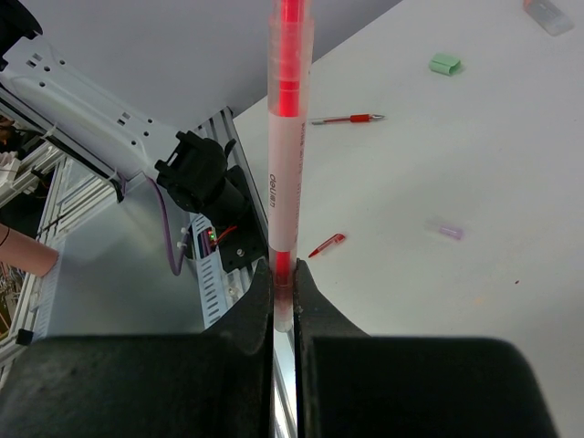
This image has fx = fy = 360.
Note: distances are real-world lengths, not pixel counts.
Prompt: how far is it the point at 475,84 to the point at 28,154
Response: 140 cm.

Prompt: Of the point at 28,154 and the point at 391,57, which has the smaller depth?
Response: The point at 391,57.

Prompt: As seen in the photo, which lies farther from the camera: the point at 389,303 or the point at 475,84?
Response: The point at 475,84.

